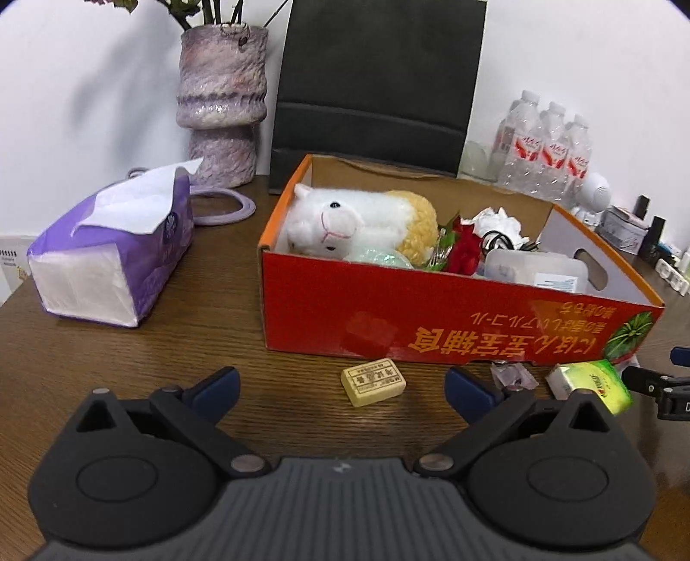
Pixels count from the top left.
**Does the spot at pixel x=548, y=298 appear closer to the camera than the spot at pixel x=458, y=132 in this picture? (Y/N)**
Y.

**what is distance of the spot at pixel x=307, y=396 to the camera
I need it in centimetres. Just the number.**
17.3

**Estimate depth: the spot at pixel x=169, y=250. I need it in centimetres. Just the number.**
23.0

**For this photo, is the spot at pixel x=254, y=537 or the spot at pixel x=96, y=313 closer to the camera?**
spot at pixel x=254, y=537

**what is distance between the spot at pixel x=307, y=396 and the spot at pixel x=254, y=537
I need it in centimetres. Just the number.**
13.6

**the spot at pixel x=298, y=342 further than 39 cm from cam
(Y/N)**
N.

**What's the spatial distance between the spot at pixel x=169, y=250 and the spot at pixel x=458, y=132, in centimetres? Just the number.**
36.9

